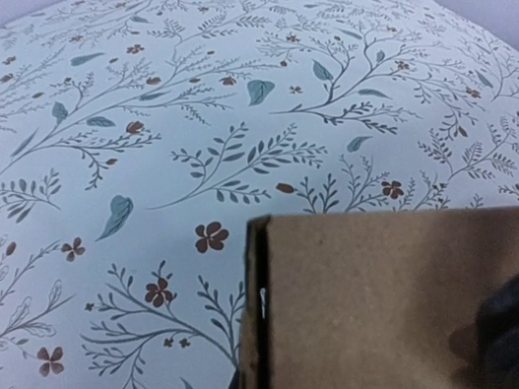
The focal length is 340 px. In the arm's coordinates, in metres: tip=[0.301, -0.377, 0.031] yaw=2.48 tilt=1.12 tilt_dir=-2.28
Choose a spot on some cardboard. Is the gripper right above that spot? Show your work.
Cardboard: pixel (360, 344)
Spot straight below the gripper: (267, 367)
Offset right in the picture ≈ 0.008 m
Offset up in the picture ≈ -0.007 m, ignoring height (the point only appears above the landing spot because of the viewpoint)
Picture right, in the arm's axes = (cos(yaw), sin(yaw)) = (cos(2.48), sin(2.48)) = (-0.789, 0.614)
Picture up, in the arm's axes = (-sin(yaw), cos(yaw)) = (-0.614, -0.789)
Move = offset right × picture right + offset up × picture up = 0.008 × (-0.789, 0.614) + (-0.007) × (-0.614, -0.789) = (-0.002, 0.010) m
Goal = tip + move = (0.301, -0.377) + (-0.002, 0.010) = (0.299, -0.367) m
Distance to move = √((-0.002)² + 0.010²) = 0.010 m
Lined up (within 0.02 m)? 0.010 < 0.02, so yes
